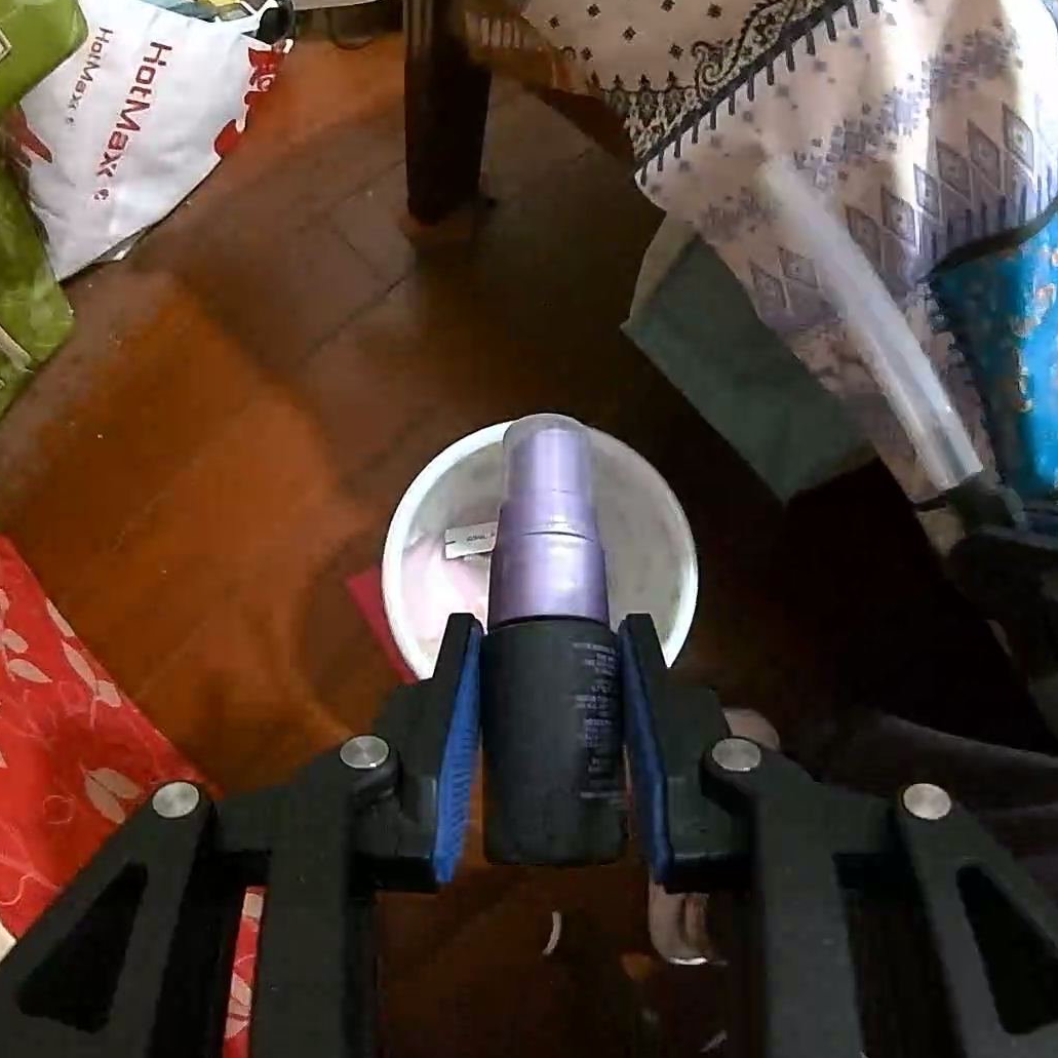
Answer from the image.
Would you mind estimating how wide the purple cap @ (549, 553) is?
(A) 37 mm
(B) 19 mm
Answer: (B)
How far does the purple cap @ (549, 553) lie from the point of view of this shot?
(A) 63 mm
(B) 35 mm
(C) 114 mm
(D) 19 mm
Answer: (C)
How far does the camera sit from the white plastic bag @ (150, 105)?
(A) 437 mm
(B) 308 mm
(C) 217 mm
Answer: (A)
